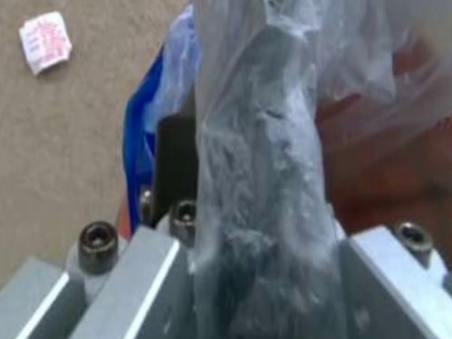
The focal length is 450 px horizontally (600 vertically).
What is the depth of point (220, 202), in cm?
9.9
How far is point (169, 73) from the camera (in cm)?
15.3
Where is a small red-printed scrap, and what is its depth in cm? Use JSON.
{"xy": [44, 41], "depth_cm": 46.5}
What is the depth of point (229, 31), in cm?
10.8
